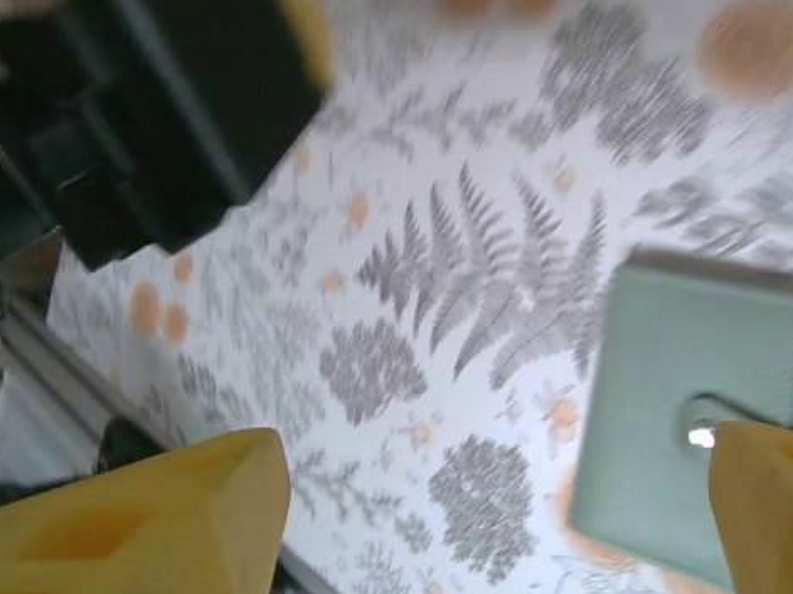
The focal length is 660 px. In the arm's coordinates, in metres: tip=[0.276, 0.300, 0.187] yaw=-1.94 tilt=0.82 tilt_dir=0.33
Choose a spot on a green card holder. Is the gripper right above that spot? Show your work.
Green card holder: at (706, 408)
Where the gripper would land: (769, 359)
Gap right in the picture ≈ -0.022 m
Gap up in the picture ≈ -0.017 m
Picture right, in the arm's axes = (cos(yaw), sin(yaw)) = (cos(-1.94), sin(-1.94)) = (-0.361, -0.933)
Picture up, in the arm's axes = (-sin(yaw), cos(yaw)) = (0.933, -0.361)
Move = gap right * picture right + gap up * picture up = -0.022 * (-0.361, -0.933) + (-0.017) * (0.933, -0.361) = (-0.008, 0.027) m
New position = tip + move = (0.276, 0.300) + (-0.008, 0.027) = (0.268, 0.327) m
Distance to move = sqrt((-0.008)^2 + 0.027^2) = 0.028 m
Lined up (within 0.02 m)? 0.028 >= 0.02, so no
